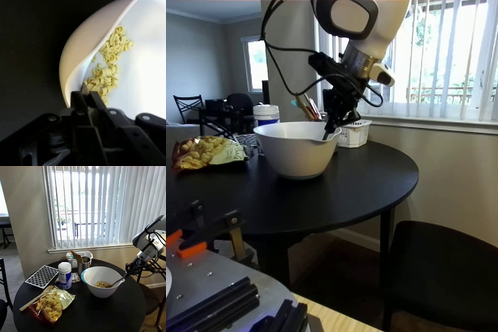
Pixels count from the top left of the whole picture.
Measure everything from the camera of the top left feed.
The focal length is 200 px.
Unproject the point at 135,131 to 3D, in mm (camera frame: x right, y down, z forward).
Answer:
(26, 24, 104)

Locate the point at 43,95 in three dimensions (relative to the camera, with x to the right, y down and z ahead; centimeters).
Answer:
(-7.1, 2.2, 35.6)

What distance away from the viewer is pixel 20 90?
322 mm

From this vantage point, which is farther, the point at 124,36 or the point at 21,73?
the point at 124,36

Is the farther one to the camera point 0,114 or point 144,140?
point 0,114

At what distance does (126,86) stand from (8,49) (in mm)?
227

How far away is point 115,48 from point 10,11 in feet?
0.606

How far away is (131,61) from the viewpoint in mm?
395

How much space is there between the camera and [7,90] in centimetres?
30.8

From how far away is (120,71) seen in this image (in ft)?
1.286

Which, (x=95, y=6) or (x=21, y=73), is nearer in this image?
(x=21, y=73)

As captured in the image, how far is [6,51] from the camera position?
0.290 metres

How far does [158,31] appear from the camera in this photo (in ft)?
1.217

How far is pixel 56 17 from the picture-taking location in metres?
0.333

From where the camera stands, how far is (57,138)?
118mm

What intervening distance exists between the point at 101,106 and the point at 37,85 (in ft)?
0.718

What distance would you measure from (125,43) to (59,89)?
14.5 centimetres

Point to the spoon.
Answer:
(84,89)
